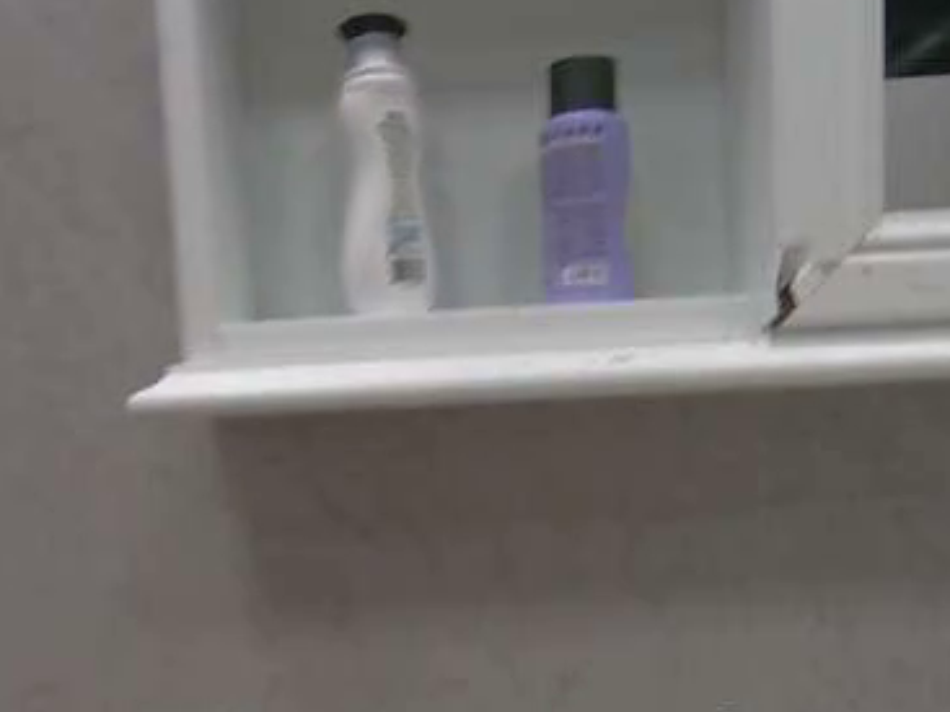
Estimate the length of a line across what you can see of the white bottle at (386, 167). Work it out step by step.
True size ≈ 14.3 cm
Edges: (384, 16), (388, 311)
Size in the image = sqrt((388 - 384)^2 + (311 - 16)^2) = 295 px
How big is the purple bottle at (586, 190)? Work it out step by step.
True size ≈ 11.3 cm
Edges: (584, 57), (589, 298)
Size in the image = sqrt((589 - 584)^2 + (298 - 57)^2) = 241 px
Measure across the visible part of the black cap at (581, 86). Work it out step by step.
True size ≈ 3.1 cm
Edges: (550, 86), (614, 86)
Size in the image = 614 - 550 = 64 px
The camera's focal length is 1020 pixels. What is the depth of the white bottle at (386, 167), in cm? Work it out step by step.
Depth = focal length * true size / size in the image = 1020 * 14.3 / 295 = 49.4 cm
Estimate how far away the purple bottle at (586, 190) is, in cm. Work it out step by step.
Depth = focal length * true size / size in the image = 1020 * 11.3 / 241 = 47.8 cm
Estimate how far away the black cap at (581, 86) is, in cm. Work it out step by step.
Depth = focal length * true size / size in the image = 1020 * 3.1 / 64 = 49.4 cm
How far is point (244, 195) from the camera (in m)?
0.542
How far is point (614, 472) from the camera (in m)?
0.567
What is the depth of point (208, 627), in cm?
59.3
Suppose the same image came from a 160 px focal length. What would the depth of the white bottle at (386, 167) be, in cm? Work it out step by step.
Depth = focal length * true size / size in the image = 160 * 14.3 / 295 = 7.8 cm
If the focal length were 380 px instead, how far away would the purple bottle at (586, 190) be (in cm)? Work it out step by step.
Depth = focal length * true size / size in the image = 380 * 11.3 / 241 = 17.8 cm
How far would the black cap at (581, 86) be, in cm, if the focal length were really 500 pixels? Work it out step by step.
Depth = focal length * true size / size in the image = 500 * 3.1 / 64 = 24.2 cm
